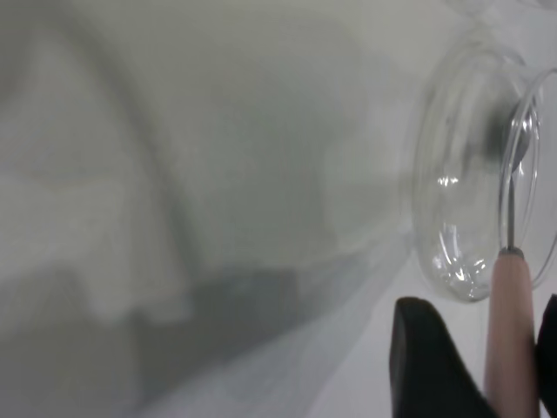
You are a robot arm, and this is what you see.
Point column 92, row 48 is 0 mm above the tabletop.
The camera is 83 mm above the tabletop.
